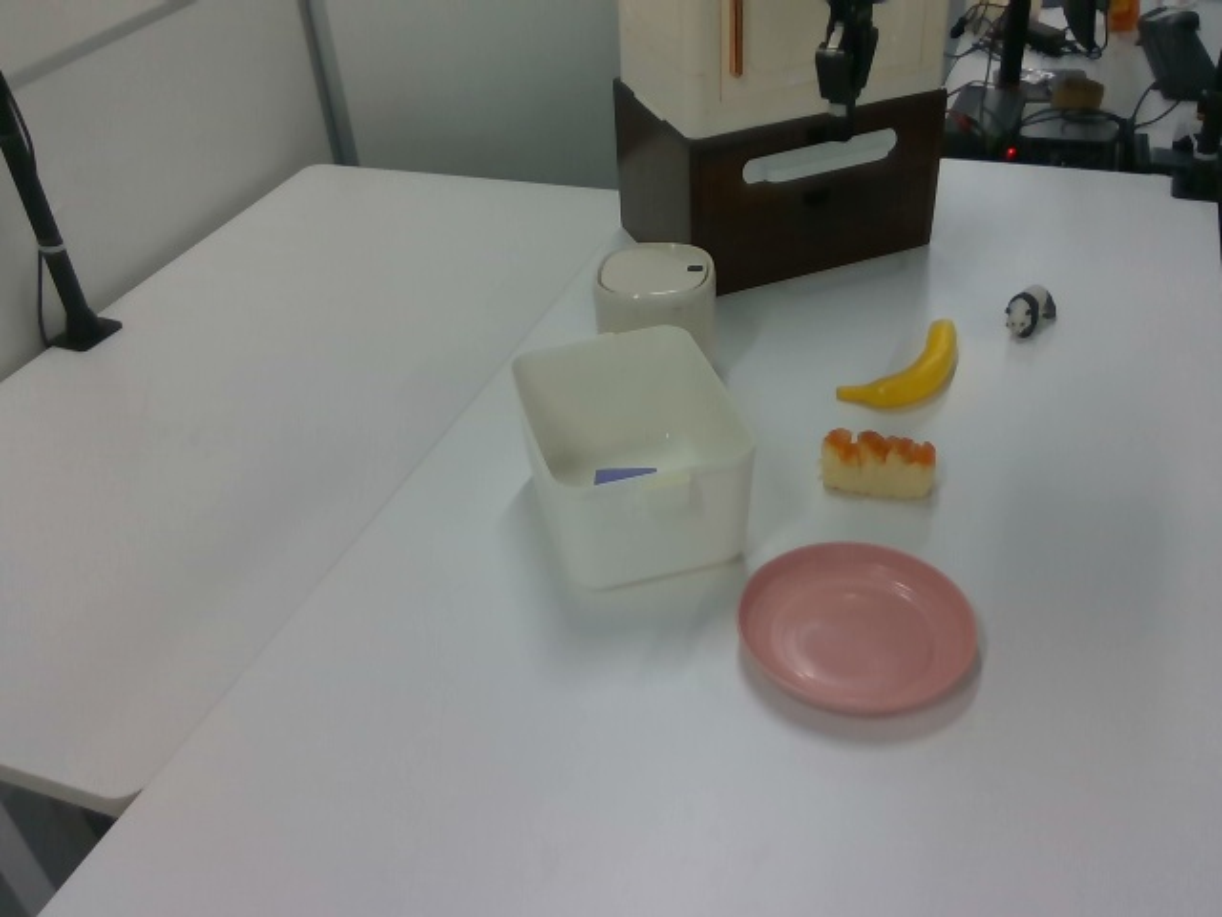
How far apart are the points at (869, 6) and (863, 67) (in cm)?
6.8
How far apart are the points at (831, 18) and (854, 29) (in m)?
0.026
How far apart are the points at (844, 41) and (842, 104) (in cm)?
6.5
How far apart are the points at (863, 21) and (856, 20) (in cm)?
2.8
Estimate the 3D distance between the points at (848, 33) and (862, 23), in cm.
4.0
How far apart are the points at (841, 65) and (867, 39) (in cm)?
6.7
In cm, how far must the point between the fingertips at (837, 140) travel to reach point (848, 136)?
1.4
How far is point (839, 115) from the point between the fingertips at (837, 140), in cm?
2.9
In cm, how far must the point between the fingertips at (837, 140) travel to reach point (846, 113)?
3.0
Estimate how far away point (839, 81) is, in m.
1.055
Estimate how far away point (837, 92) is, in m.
1.079
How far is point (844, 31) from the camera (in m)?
1.039
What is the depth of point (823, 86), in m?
1.070
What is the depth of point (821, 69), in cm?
104.9
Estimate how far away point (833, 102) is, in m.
1.095
